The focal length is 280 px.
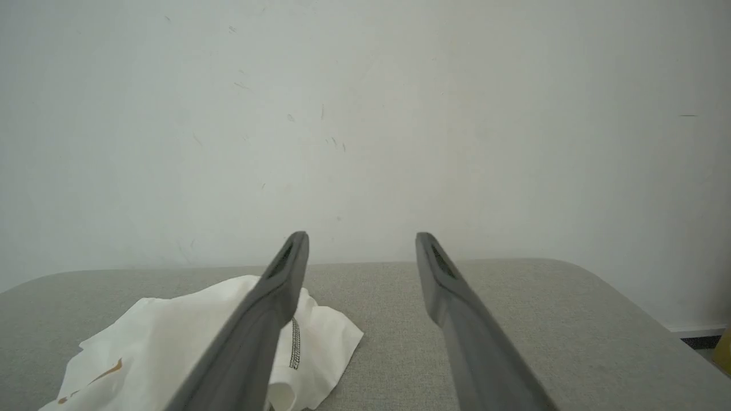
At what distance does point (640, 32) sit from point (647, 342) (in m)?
0.49

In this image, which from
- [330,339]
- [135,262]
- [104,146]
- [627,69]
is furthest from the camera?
[135,262]

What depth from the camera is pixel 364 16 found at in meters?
0.46

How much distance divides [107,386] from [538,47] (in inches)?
26.31

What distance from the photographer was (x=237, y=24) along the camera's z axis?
0.48 metres

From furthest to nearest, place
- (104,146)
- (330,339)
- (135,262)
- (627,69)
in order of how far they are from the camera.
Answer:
1. (135,262)
2. (104,146)
3. (627,69)
4. (330,339)

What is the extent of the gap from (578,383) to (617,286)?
500 mm

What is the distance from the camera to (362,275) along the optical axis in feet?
1.42

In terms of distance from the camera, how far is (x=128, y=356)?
0.20 metres

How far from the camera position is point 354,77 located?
496 mm

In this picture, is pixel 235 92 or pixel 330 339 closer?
pixel 330 339

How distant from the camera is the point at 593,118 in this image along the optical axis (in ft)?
1.60

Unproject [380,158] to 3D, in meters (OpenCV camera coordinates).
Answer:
(0.035, -0.090, 0.542)

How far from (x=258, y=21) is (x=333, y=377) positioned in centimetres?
54.5

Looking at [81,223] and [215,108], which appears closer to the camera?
[215,108]

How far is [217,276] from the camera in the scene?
0.46 m

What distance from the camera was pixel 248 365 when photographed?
6.5cm

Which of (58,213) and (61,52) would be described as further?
(58,213)

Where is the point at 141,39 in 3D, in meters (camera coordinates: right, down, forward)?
(-0.407, -0.306, 0.502)

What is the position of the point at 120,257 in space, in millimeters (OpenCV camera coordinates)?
(-598, 129, 683)

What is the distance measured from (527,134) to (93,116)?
2.815ft

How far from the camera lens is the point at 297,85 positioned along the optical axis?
507mm

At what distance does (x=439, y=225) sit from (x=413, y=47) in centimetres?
33.6
